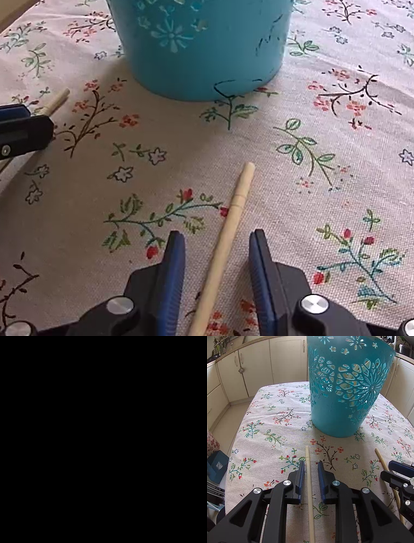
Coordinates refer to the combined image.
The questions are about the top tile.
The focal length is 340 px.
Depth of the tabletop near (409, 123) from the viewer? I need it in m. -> Roughly 0.164 m from the viewpoint.
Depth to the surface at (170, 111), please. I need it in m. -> Somewhere near 0.179 m.
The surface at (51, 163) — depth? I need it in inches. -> Depth: 6.3 in.
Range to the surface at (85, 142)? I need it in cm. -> The depth is 16.8 cm.
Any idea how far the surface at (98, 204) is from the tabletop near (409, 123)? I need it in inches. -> Around 6.6 in.
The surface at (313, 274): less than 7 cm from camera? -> no
